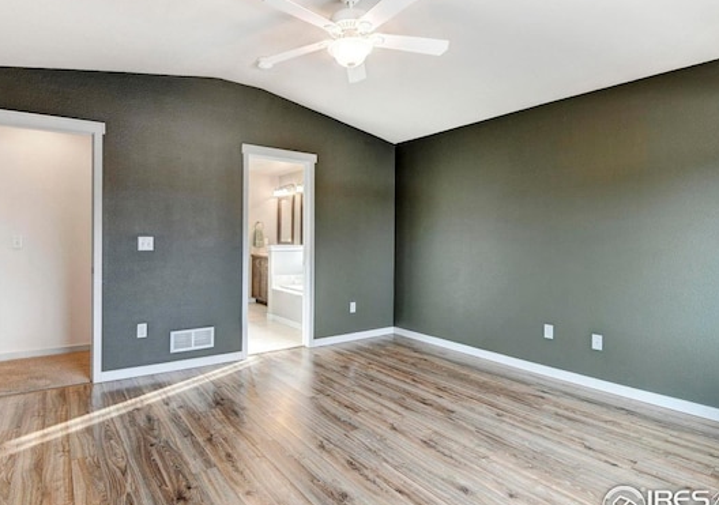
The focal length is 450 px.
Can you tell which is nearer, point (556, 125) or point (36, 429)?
point (36, 429)

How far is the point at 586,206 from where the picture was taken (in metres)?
3.83

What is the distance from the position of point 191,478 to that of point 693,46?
390 cm

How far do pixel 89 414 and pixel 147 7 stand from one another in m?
2.64

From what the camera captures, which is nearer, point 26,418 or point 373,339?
point 26,418

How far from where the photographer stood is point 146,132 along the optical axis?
3.78 meters

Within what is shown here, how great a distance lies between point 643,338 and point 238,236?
3.51 metres

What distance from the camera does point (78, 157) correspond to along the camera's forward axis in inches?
177

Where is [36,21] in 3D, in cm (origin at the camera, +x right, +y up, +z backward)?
(-195, 139, -261)

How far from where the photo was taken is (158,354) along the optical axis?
3858mm

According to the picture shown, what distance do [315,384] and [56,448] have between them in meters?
1.84

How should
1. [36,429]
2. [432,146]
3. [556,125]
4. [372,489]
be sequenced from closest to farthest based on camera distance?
[372,489], [36,429], [556,125], [432,146]

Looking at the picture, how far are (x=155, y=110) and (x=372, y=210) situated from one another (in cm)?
260

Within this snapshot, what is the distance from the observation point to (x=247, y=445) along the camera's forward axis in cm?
254

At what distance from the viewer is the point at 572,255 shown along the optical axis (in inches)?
155

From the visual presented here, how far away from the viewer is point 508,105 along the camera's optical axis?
4.19 metres

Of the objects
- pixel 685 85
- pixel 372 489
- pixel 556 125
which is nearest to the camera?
pixel 372 489

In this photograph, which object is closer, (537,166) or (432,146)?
(537,166)

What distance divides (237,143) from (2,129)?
7.27 feet

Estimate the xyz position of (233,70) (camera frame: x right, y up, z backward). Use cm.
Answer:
(-111, 160, -390)

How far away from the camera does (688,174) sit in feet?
10.7

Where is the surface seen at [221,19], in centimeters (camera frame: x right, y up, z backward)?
(-89, 149, -286)

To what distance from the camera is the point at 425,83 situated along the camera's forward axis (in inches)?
152
